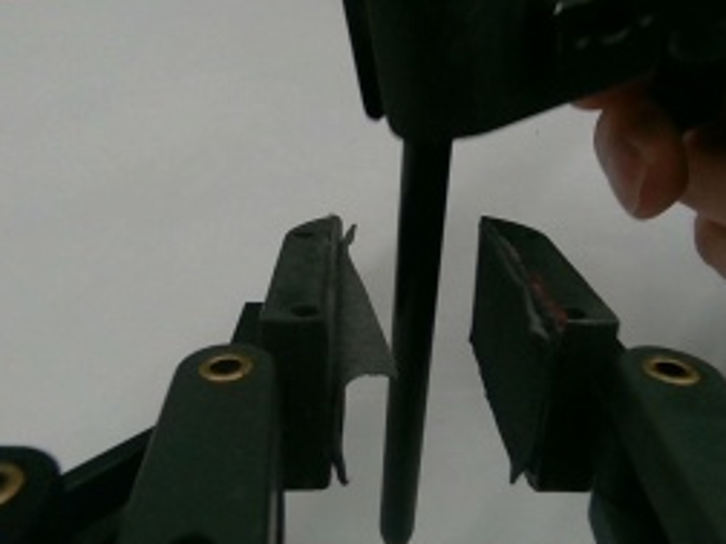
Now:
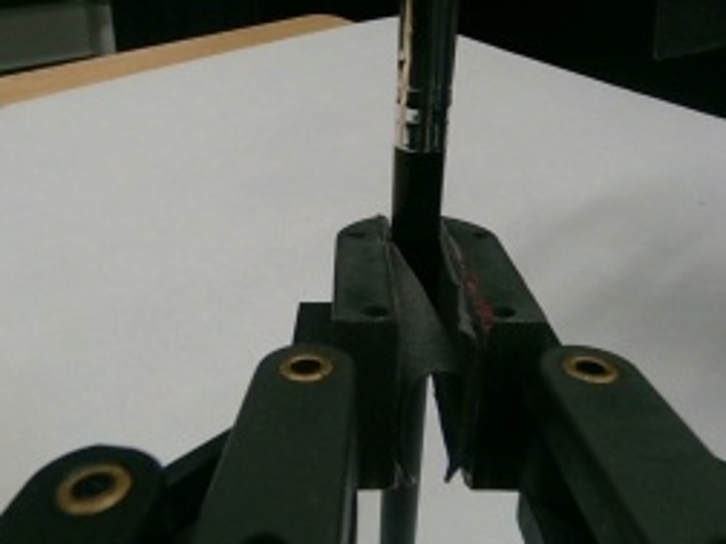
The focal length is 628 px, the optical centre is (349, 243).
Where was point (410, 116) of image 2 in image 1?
moved
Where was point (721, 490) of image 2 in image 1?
on the gripper
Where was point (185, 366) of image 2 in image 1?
out of view
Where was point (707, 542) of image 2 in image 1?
on the gripper
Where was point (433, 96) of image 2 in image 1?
moved
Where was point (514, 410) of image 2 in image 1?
on the gripper
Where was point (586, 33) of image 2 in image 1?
out of view
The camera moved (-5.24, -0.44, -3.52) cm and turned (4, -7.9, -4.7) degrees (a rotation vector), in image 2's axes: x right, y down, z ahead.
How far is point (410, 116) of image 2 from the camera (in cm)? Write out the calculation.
Match in image 1: it moved, so can't triangulate
Depth: about 8.2 cm
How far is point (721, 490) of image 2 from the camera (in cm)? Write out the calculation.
Match in image 1: it moves with the camera, so can't triangulate
Depth: about 4.7 cm
